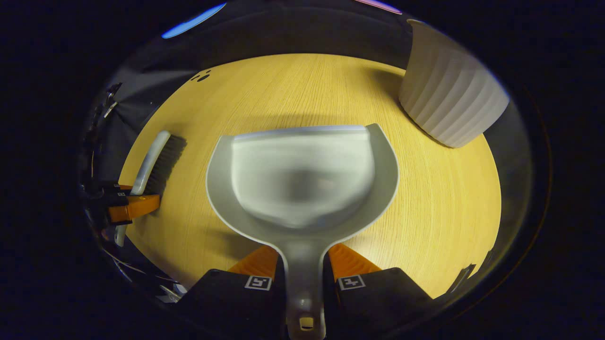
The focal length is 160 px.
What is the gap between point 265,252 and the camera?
10.6cm

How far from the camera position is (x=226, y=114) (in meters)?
0.245

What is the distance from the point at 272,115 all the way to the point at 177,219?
25.5cm

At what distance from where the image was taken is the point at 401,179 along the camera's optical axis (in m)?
0.179

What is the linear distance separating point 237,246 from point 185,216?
0.107 metres

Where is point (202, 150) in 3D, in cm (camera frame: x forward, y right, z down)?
(21.6, -17.4, -4.6)

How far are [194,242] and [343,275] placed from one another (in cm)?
20.8

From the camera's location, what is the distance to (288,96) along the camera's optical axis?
25.1 centimetres

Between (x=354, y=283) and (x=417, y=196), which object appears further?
(x=417, y=196)

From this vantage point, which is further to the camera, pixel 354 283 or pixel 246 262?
pixel 246 262

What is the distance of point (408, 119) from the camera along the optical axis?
0.219 metres

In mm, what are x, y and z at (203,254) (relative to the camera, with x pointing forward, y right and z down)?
(152, -142, 131)

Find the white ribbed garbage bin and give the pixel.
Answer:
(449,99)

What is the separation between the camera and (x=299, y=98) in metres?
0.245

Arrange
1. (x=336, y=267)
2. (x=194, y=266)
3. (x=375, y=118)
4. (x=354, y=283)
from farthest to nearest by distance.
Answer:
1. (x=375, y=118)
2. (x=194, y=266)
3. (x=336, y=267)
4. (x=354, y=283)

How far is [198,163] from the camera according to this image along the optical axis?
207 mm

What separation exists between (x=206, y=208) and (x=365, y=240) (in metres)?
0.215

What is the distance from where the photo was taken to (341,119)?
0.221m

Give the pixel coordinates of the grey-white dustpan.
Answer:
[302,179]

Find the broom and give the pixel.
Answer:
(158,158)
